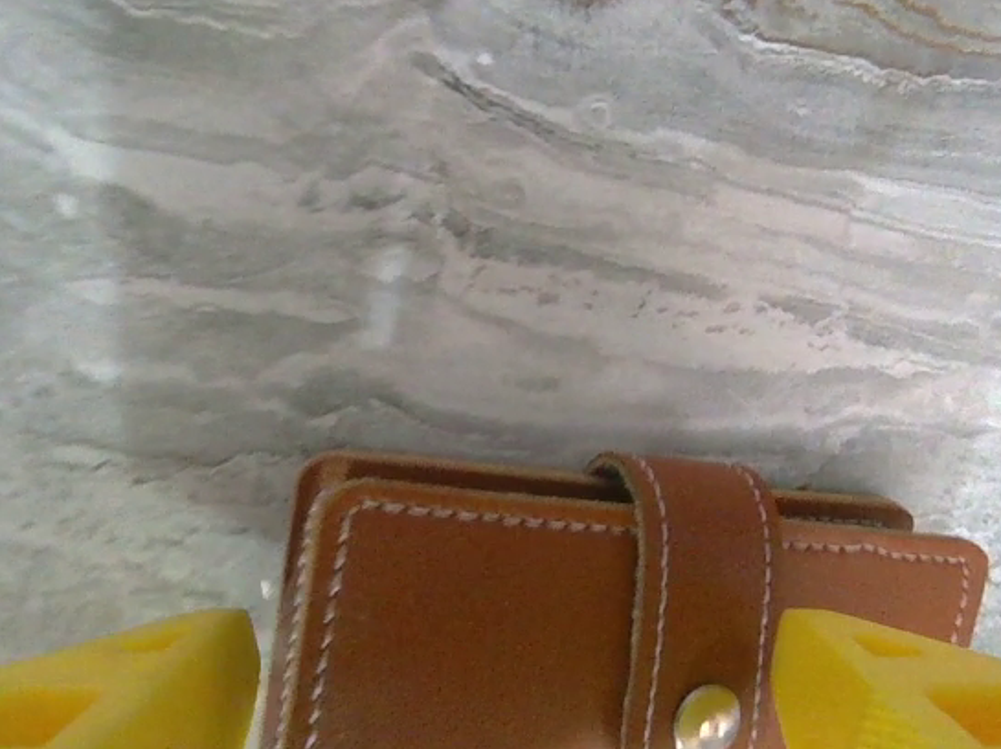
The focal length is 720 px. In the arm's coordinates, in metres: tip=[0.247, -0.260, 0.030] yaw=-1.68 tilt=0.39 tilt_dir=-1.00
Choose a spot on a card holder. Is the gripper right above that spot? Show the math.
Card holder: at (461, 656)
Spot straight below the gripper: (515, 650)
Offset right in the picture ≈ -0.008 m
Offset up in the picture ≈ 0.003 m
Picture right, in the arm's axes = (cos(yaw), sin(yaw)) = (cos(-1.68), sin(-1.68)) = (-0.109, -0.994)
Picture up, in the arm's axes = (-sin(yaw), cos(yaw)) = (0.994, -0.109)
Move = offset right × picture right + offset up × picture up = -0.008 × (-0.109, -0.994) + 0.003 × (0.994, -0.109) = (0.004, 0.008) m
New position = tip + move = (0.247, -0.260) + (0.004, 0.008) = (0.251, -0.252) m
Length of the move = √(0.004² + 0.008²) = 0.009 m
Lined up (within 0.02 m)? 0.009 < 0.02, so yes
